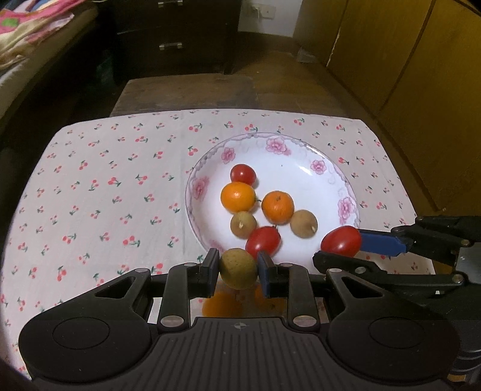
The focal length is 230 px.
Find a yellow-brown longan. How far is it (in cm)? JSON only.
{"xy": [238, 268], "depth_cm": 14.1}
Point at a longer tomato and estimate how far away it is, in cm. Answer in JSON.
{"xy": [263, 243], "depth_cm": 20.0}
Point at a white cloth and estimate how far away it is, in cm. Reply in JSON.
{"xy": [105, 180], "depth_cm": 24.8}
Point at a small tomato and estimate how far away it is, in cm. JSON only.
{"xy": [243, 174], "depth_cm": 24.0}
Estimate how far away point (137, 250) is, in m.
0.209
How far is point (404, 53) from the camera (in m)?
0.474
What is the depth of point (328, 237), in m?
0.168
